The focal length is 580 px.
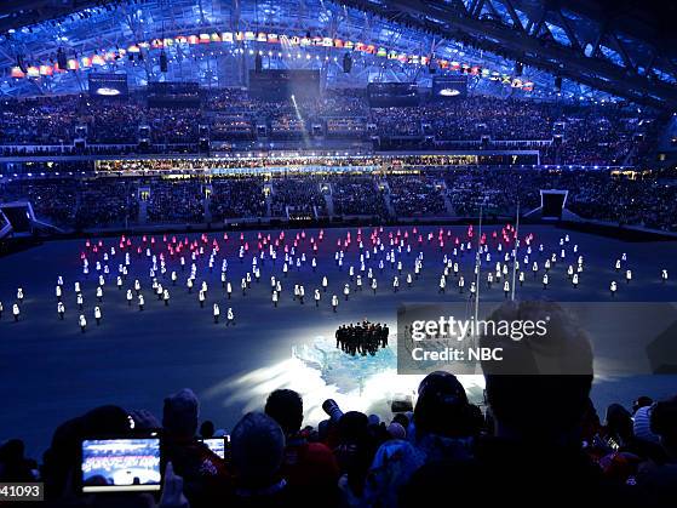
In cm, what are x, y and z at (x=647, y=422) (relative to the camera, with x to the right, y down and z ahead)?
(244, 133, 460)

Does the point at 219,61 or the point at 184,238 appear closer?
the point at 184,238

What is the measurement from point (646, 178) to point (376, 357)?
4666 cm

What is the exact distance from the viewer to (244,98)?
2561 inches

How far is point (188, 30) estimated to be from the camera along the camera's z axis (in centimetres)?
5565

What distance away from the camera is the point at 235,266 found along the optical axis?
30.1 metres

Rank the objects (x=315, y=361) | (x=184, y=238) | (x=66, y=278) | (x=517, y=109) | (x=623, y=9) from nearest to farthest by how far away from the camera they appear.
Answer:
1. (x=315, y=361)
2. (x=623, y=9)
3. (x=66, y=278)
4. (x=184, y=238)
5. (x=517, y=109)

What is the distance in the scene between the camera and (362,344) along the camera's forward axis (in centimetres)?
1555

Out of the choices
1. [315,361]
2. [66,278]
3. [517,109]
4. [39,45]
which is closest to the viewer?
[315,361]

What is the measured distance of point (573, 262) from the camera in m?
31.0

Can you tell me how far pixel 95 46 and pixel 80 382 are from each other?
2034 inches

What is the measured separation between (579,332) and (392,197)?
51.1 m

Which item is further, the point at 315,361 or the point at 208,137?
the point at 208,137

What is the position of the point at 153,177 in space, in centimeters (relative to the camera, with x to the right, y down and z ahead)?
(-1722, -709, 5355)

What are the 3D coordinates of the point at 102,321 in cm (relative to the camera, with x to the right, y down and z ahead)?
(-837, 240, 2040)

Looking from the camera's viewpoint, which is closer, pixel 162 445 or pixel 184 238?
pixel 162 445

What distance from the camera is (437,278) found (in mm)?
26878

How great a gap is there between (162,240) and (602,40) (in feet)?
92.0

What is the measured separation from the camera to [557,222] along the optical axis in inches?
1854

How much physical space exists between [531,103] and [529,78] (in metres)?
3.17

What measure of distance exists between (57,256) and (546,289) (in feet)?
88.6

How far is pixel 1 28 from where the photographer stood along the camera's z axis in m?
31.0

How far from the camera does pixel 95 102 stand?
195 feet
